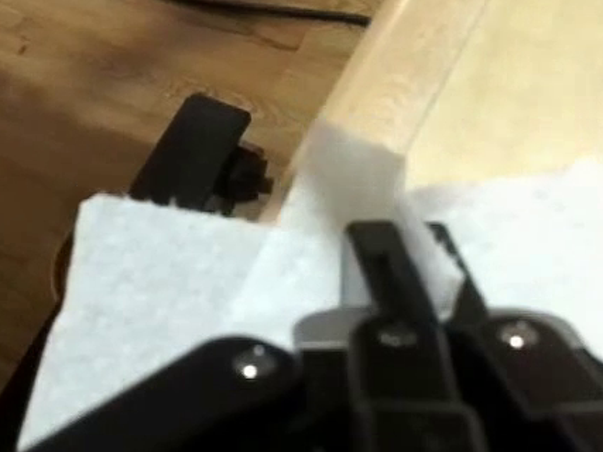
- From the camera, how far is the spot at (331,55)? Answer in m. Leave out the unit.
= 1.136
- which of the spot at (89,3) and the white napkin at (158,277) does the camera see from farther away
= spot at (89,3)
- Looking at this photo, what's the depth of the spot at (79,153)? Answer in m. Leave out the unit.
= 1.159
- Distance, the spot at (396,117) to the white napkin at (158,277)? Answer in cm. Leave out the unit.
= 6.0
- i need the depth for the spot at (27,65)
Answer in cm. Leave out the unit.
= 123.4
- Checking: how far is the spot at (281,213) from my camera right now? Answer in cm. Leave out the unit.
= 17.9
